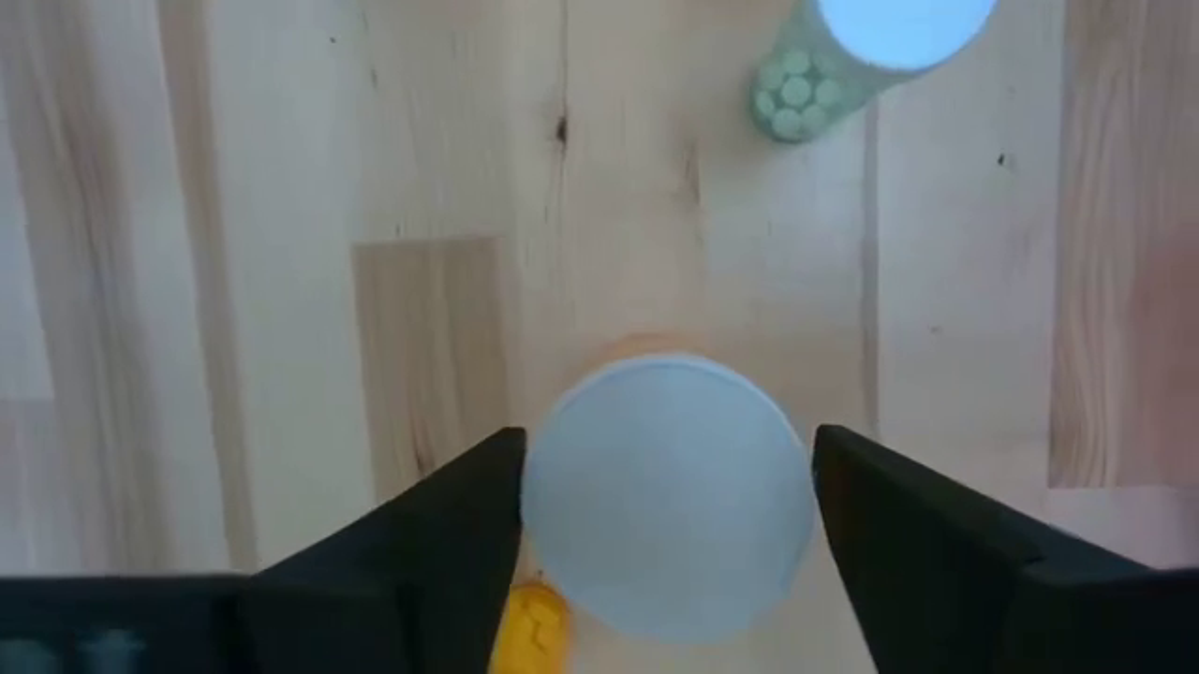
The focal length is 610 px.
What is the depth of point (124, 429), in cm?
16.6
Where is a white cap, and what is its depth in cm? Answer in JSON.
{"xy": [667, 502], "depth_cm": 9.7}
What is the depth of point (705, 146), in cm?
15.3
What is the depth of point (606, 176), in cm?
15.4
